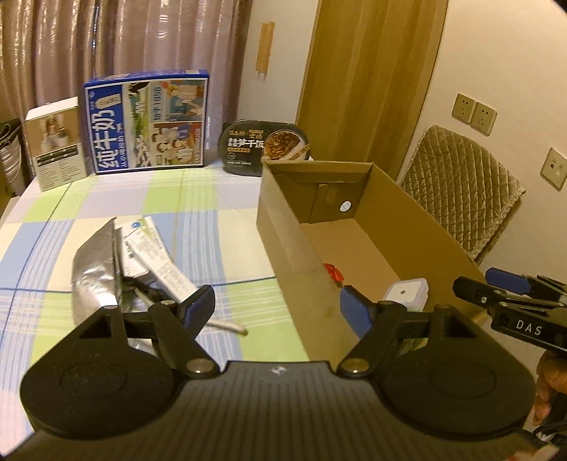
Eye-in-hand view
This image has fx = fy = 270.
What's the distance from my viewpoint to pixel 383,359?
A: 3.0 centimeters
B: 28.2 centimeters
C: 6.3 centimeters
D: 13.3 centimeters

C

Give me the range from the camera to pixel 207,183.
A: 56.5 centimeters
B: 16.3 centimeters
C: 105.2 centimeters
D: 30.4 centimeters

A

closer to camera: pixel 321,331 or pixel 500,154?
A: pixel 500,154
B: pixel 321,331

B

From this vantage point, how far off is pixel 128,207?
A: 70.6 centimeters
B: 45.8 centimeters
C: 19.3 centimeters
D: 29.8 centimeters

B

